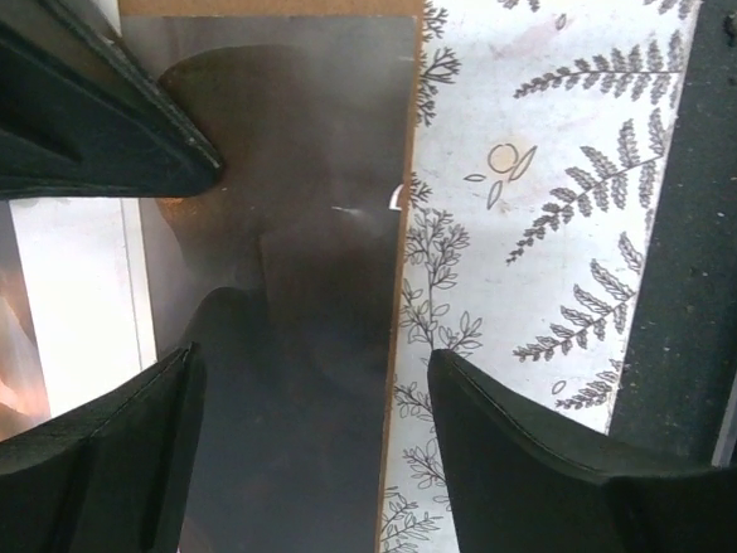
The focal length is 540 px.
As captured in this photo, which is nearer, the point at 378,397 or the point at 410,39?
the point at 410,39

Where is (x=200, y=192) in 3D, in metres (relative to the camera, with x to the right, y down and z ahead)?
(-0.048, -0.024, 0.151)

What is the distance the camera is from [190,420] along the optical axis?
0.129 metres

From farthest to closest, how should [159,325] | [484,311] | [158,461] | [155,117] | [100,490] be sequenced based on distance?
1. [159,325]
2. [484,311]
3. [155,117]
4. [158,461]
5. [100,490]

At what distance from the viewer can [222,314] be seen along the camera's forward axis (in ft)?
0.567

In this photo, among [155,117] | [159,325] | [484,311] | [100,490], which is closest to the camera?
[100,490]

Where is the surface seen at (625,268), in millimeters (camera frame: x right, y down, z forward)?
(67, -2, 148)

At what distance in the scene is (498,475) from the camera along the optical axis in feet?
0.300

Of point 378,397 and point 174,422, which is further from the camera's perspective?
point 378,397

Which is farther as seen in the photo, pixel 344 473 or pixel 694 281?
pixel 344 473

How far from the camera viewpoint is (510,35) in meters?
0.135

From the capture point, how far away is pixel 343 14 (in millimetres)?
140

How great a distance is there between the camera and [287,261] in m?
0.163

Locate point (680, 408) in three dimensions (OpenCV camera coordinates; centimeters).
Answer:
(9.6, 4.1, 17.3)

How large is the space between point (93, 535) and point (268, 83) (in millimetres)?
118

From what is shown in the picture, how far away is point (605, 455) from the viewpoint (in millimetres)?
75

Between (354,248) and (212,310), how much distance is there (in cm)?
5.2

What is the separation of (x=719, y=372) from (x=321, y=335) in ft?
0.390

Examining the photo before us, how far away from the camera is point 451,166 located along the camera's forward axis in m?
0.147

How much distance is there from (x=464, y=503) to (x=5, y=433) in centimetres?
19.5

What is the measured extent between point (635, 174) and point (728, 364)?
6.9 centimetres

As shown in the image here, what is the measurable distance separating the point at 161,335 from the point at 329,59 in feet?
0.342

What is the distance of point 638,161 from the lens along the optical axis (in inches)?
5.48
